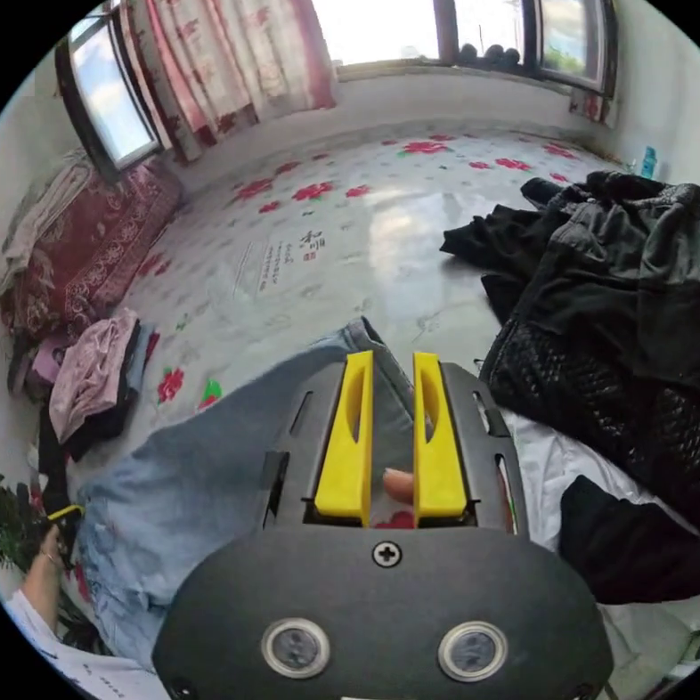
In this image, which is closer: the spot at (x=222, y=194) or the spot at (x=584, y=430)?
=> The spot at (x=584, y=430).
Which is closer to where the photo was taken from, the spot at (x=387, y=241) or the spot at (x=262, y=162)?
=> The spot at (x=387, y=241).
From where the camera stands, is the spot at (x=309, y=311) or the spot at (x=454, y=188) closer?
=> The spot at (x=309, y=311).
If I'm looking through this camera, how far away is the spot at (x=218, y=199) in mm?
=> 1174 millimetres.
